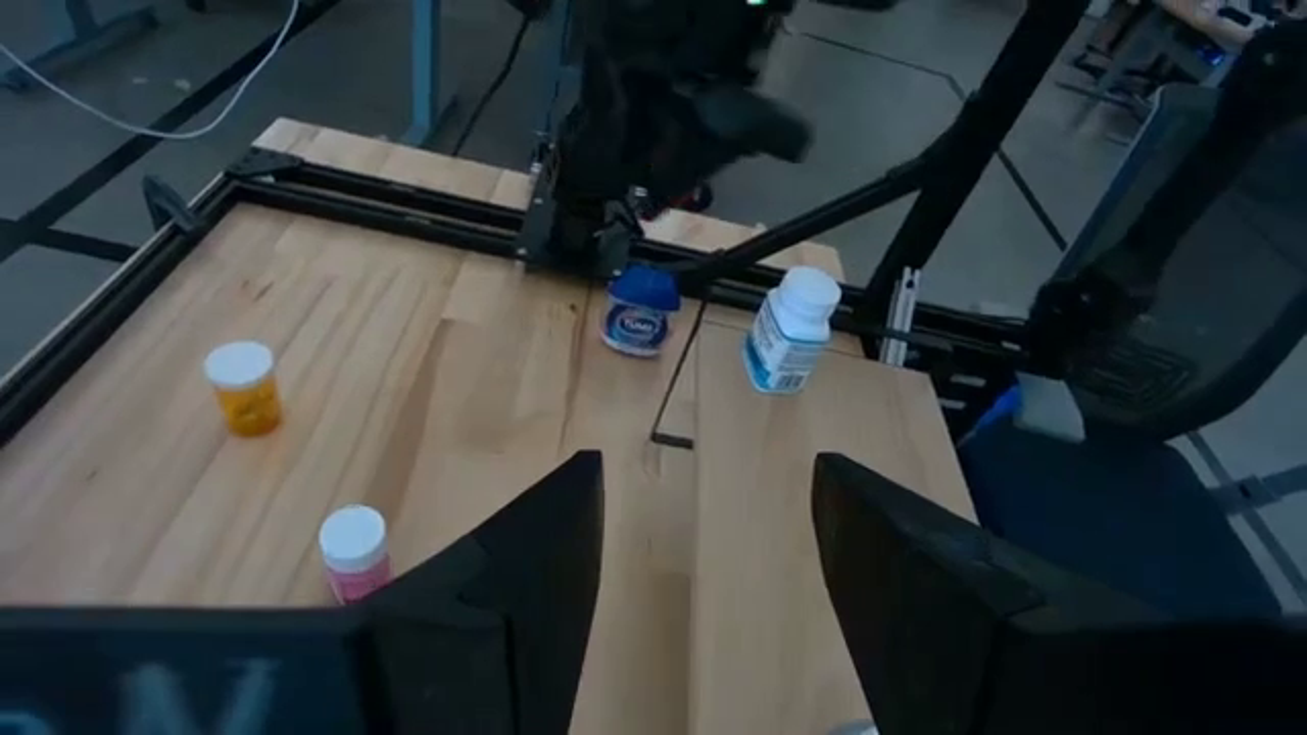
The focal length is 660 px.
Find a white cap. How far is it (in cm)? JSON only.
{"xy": [352, 533], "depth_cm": 41.1}
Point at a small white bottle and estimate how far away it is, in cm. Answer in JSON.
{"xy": [787, 339], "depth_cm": 44.8}
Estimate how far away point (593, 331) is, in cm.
70.9
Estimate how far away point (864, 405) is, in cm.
50.4
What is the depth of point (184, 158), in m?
2.260
